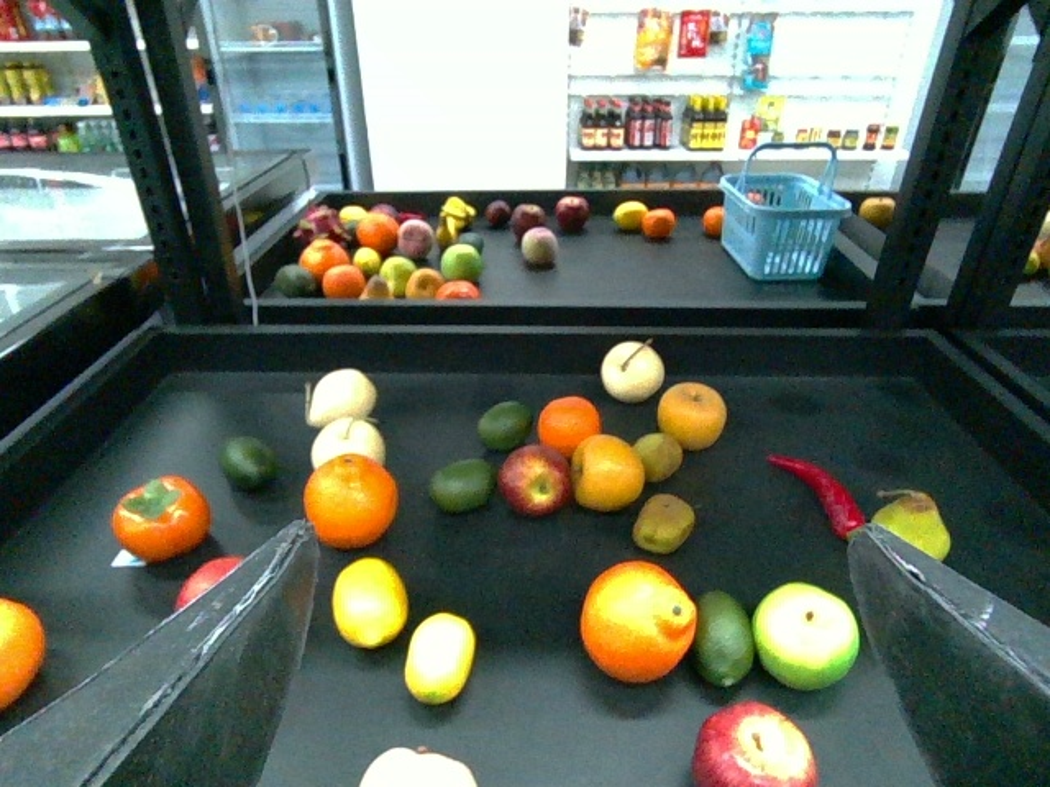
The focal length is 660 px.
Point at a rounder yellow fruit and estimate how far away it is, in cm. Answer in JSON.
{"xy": [373, 600], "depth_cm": 56.8}
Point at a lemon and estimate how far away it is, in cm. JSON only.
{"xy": [438, 658], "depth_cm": 52.6}
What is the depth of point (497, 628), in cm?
59.5
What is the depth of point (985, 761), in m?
0.075
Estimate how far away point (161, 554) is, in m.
0.644
